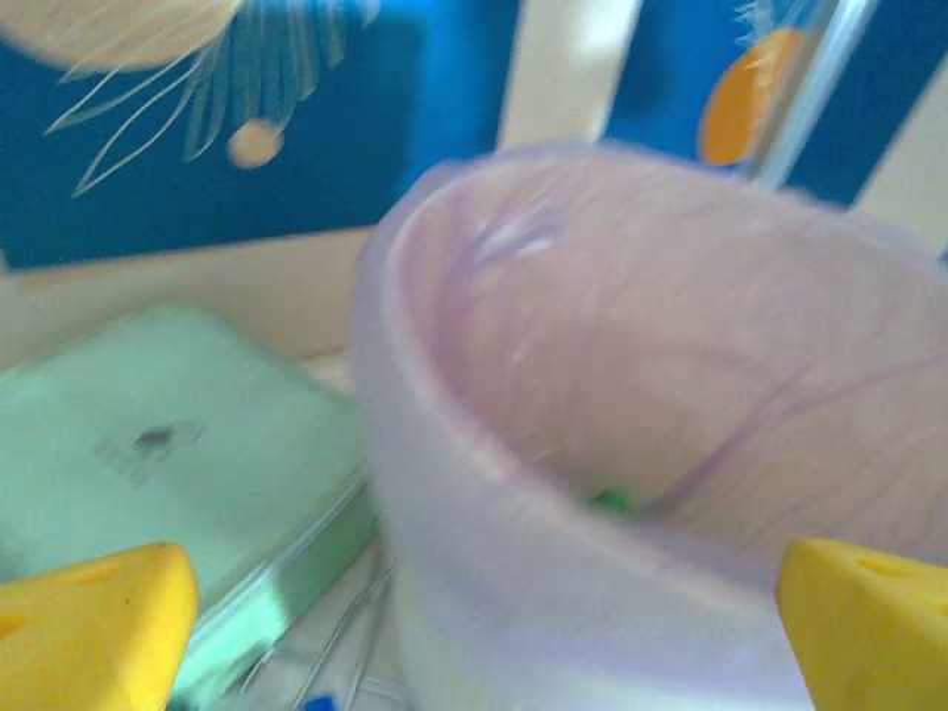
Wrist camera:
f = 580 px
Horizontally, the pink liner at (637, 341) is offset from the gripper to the right.
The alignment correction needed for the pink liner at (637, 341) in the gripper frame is 101 mm to the right and 82 mm down.
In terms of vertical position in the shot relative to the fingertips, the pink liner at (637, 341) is further up.
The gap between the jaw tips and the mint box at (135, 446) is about 367 mm.
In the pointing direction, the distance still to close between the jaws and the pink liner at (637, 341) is 271 mm.
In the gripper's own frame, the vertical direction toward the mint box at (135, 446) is down.
